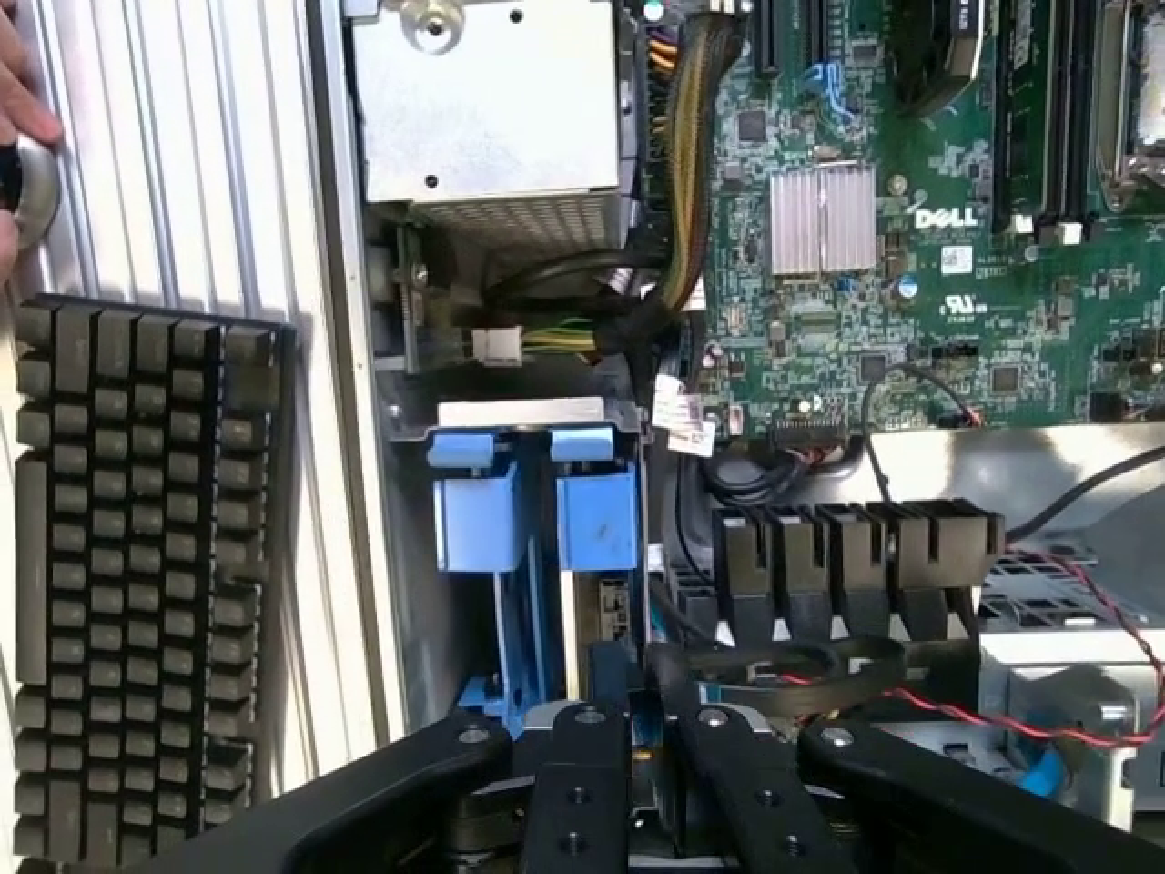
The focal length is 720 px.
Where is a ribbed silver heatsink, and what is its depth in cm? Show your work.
Position in the image: (820, 221)
Edges: (821, 168), (824, 272)
Apparent size = √((824 - 821)² + (272 - 168)²) = 104 px
True size ≈ 4.4 cm
Depth = focal length × true size / apparent size = 720 × 4.4 / 104 = 30.5 cm
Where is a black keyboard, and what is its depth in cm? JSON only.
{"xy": [144, 585], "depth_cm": 34.1}
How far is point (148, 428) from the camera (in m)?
0.329
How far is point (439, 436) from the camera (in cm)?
19.7
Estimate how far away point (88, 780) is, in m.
0.361
